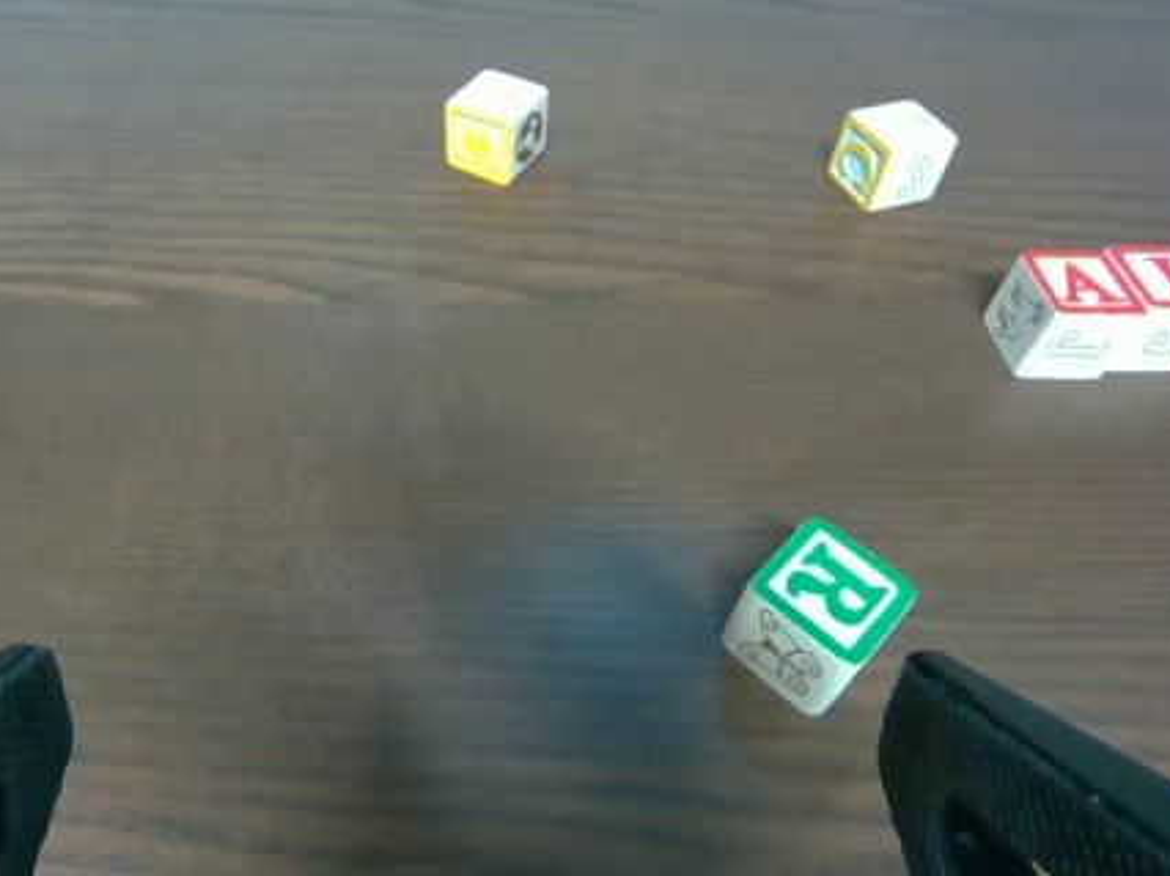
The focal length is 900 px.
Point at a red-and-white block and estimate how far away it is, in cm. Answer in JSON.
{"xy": [1130, 308], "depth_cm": 27.3}
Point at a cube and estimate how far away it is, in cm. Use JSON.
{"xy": [495, 111], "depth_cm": 34.1}
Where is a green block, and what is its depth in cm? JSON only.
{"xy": [825, 578], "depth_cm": 21.0}
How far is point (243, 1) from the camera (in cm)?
46.2
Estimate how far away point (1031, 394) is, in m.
0.289
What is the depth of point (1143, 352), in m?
0.289
